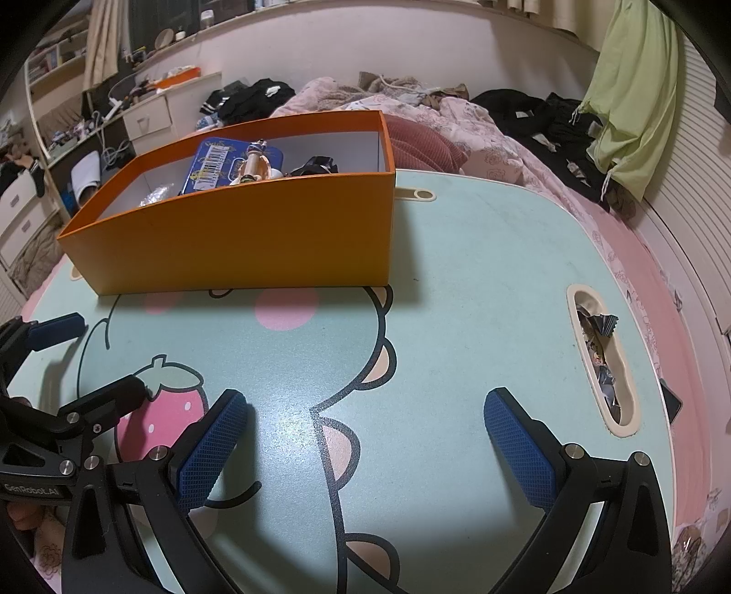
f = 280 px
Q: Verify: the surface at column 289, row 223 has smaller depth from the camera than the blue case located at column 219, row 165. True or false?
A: True.
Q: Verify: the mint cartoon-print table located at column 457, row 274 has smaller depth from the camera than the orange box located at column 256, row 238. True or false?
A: False.
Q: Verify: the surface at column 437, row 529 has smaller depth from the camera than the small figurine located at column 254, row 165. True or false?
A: True.
